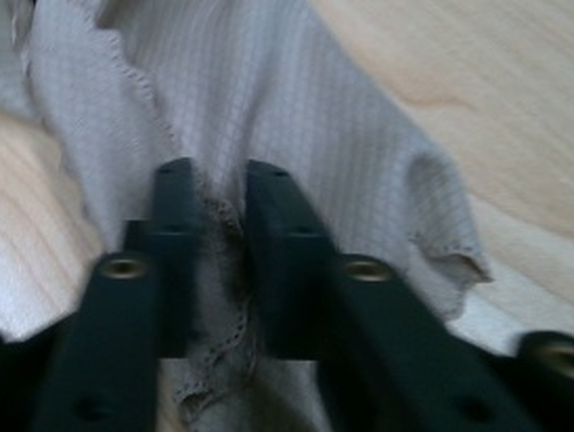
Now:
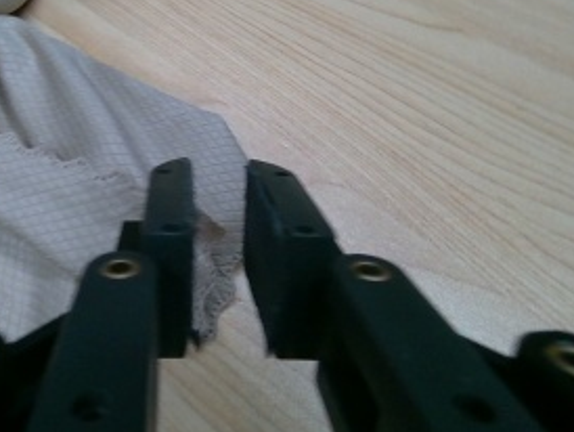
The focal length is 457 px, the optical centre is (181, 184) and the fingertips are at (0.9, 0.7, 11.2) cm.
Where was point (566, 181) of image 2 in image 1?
out of view
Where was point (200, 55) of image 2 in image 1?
[433, 33]
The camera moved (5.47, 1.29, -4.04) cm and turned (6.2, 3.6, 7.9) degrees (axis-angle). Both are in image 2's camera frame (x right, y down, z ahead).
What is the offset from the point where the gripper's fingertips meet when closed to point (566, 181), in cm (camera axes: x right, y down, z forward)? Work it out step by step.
In image 1: out of view, so can't triangulate
Estimated depth ≈ 15.2 cm
Right of the camera ≈ 13.0 cm
Down from the camera ≈ -0.1 cm
From the fingertips = (right, down, depth) − fingertips = (13.0, -0.1, 15.2) − (0.9, 0.7, 11.2) = (12.1, -0.8, 4.0) cm
Between the fingers? no
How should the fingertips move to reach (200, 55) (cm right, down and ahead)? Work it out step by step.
In image 1: (433, 33)
Lens distortion: small
Corrected for the turn = (433, 33) rotated by (-6.2, -3.6, -7.9) degrees = (371, 61)
Parallax in x = 371 − 200 = 171 px
Pixels from centre = 371 − 181 = 190 px
Depth = (focal length × move right − pixels from centre × move ahead) / parallax = (457 × 5.47 − 190 × (-4.04)) / 171 = (2499.79 − (-767.6)) / 171 = 3267.39 / 171 = 19.1 cm
Right of the camera = (x − centre x) × depth / focal length = (200 − 181) × 19.1 / 457 = 0.8 cm
Down from the camera = (y − centre y) × depth / focal length = (55 − 184) × 19.1 / 457 = -5.4 cm
From the fingertips = (right, down, depth) − fingertips = (0.8, -5.4, 19.1) − (0.9, 0.7, 11.2) = (-0.1, -6.1, 7.9) cm
Between the fingers? no
